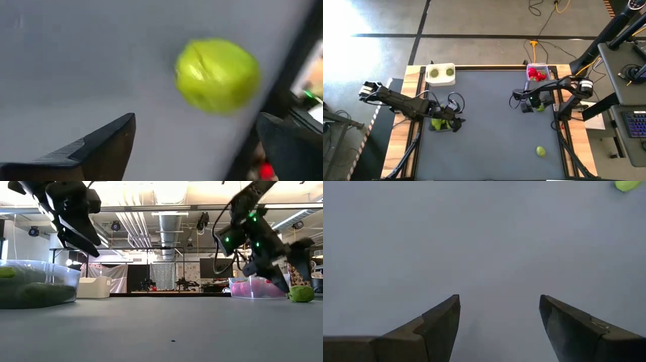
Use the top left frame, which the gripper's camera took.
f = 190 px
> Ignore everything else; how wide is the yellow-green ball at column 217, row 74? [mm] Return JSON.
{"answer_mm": 56}
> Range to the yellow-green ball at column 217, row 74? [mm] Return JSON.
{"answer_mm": 114}
